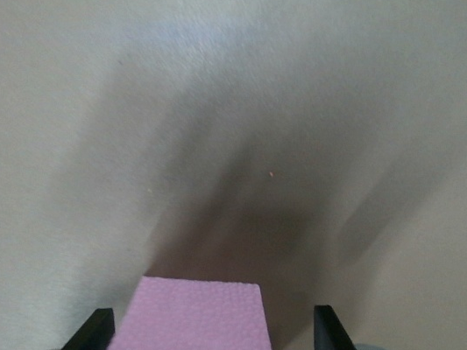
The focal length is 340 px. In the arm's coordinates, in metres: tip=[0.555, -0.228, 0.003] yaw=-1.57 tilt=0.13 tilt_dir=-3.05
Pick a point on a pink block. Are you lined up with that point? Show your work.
Pink block: at (193, 330)
Spot straight below the gripper: (215, 310)
Offset right in the image: about -0.007 m
Offset up in the image: about 0.013 m, ignoring height (the point only appears below the landing spot because of the viewpoint)
Image right, in the arm's axes = (cos(yaw), sin(yaw)) = (cos(-1.57), sin(-1.57)) = (0.001, -1.000)
Image up, in the arm's axes = (-sin(yaw), cos(yaw)) = (1.000, 0.001)
Move = offset right * image right + offset up * image up = -0.007 * (0.001, -1.000) + 0.013 * (1.000, 0.001) = (0.013, 0.007) m
New position = tip + move = (0.555, -0.228) + (0.013, 0.007) = (0.568, -0.221) m
Distance to move = sqrt(0.013^2 + 0.007^2) = 0.015 m
Lined up (within 0.02 m)? 0.015 < 0.02, so yes
